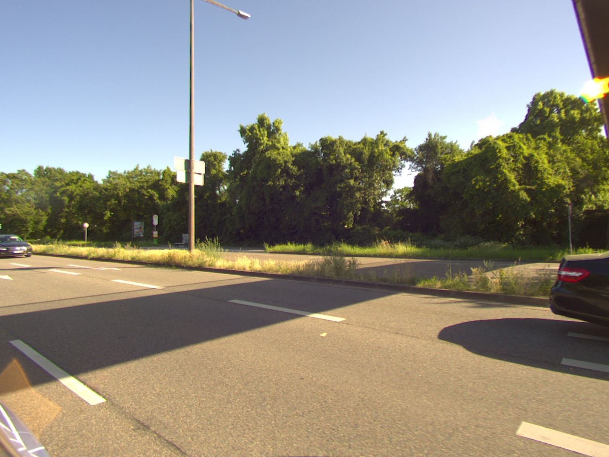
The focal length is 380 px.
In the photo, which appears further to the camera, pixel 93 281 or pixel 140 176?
pixel 140 176

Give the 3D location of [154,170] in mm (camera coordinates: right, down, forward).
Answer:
(-23244, -8819, 58889)

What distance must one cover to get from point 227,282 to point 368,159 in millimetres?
25882

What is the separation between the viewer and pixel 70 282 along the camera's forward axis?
11058 millimetres

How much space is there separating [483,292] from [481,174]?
20970 millimetres

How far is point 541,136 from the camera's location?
39950 mm

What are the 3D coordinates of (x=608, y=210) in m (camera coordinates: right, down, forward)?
(29.35, -1.69, 36.48)

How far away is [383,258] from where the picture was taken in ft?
63.0

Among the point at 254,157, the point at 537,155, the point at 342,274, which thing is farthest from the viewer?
the point at 254,157

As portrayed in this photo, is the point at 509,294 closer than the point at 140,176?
Yes

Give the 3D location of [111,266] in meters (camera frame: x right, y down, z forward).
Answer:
(-8.40, 1.61, 16.62)

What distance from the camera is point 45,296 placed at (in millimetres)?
8563

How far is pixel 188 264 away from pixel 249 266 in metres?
3.30

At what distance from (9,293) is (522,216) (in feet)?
95.7

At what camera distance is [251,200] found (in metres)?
38.9

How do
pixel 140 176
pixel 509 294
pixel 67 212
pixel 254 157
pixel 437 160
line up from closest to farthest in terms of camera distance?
1. pixel 509 294
2. pixel 437 160
3. pixel 254 157
4. pixel 140 176
5. pixel 67 212

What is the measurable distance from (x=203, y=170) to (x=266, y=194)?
19500 mm

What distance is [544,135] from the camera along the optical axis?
39.8 meters

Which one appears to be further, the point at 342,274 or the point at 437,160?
the point at 437,160

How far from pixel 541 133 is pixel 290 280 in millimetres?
40447

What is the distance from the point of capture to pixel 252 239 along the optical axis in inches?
1648

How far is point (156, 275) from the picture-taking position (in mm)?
12626

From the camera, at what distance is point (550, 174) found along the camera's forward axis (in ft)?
85.1
